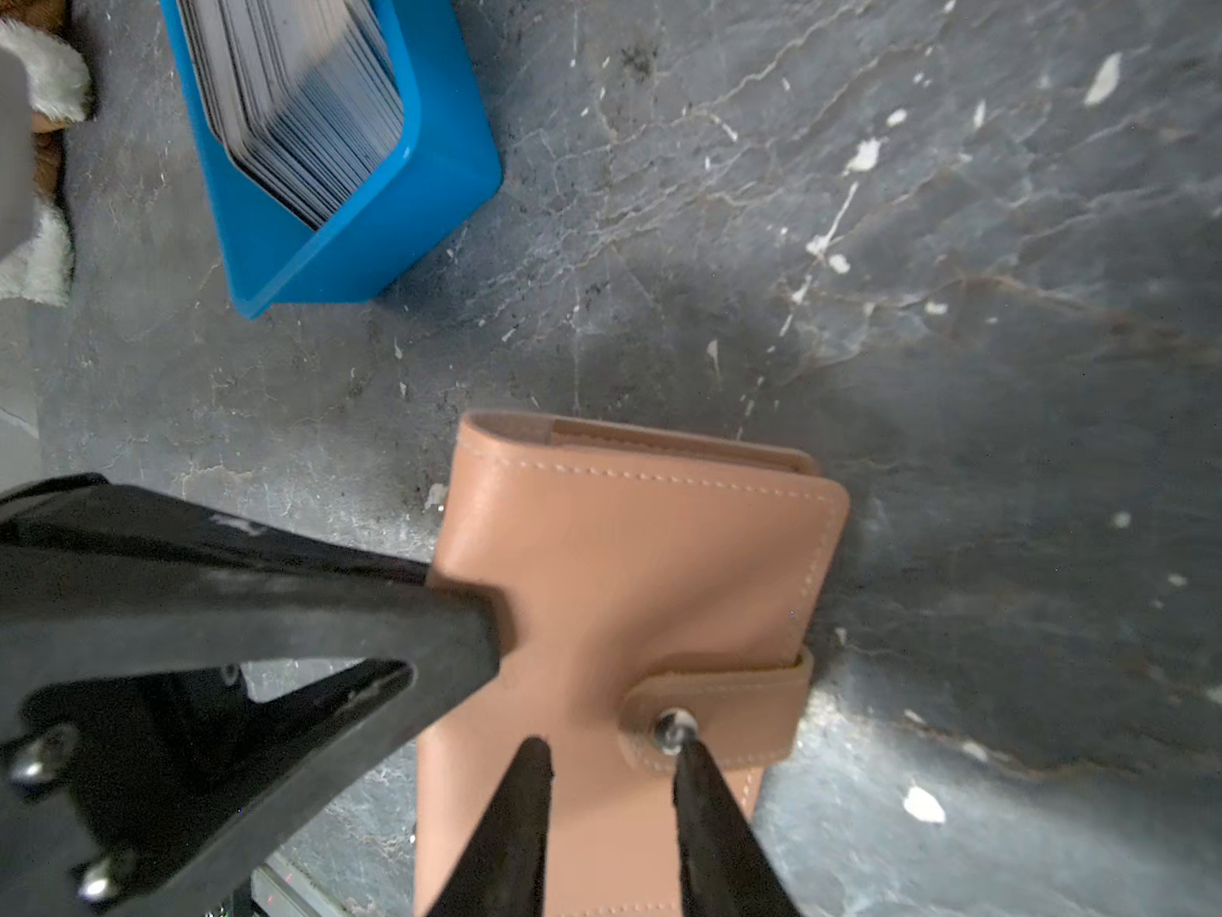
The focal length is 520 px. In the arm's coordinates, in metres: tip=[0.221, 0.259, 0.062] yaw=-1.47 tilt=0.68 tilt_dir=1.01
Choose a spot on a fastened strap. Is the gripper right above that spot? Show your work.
Fastened strap: at (714, 708)
Where the gripper would land: (640, 732)
Error right in the picture ≈ 0.011 m
Error up in the picture ≈ 0.002 m
Picture right, in the arm's axes = (cos(yaw), sin(yaw)) = (cos(-1.47), sin(-1.47)) = (0.101, -0.995)
Picture up, in the arm's axes = (-sin(yaw), cos(yaw)) = (0.995, 0.101)
Move = error right · picture right + error up · picture up = 0.011 · (0.101, -0.995) + 0.002 · (0.995, 0.101) = (0.003, -0.011) m
Goal = tip + move = (0.221, 0.259) + (0.003, -0.011) = (0.224, 0.248) m
Distance to move = √(0.003² + (-0.011)²) = 0.011 m
Lined up (within 0.02 m)? 0.011 < 0.02, so yes
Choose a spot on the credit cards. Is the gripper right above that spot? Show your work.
Credit cards: at (305, 98)
Where the gripper would land: (640, 732)
Error right in the picture ≈ -0.088 m
Error up in the picture ≈ 0.135 m
Picture right, in the arm's axes = (cos(yaw), sin(yaw)) = (cos(-1.47), sin(-1.47)) = (0.101, -0.995)
Picture up, in the arm's axes = (-sin(yaw), cos(yaw)) = (0.995, 0.101)
Move = error right · picture right + error up · picture up = -0.088 · (0.101, -0.995) + 0.135 · (0.995, 0.101) = (0.125, 0.101) m
Goal = tip + move = (0.221, 0.259) + (0.125, 0.101) = (0.346, 0.360) m
Distance to move = √(0.125² + 0.101²) = 0.161 m
Lined up (within 0.02 m)? 0.161 ≥ 0.02, so no
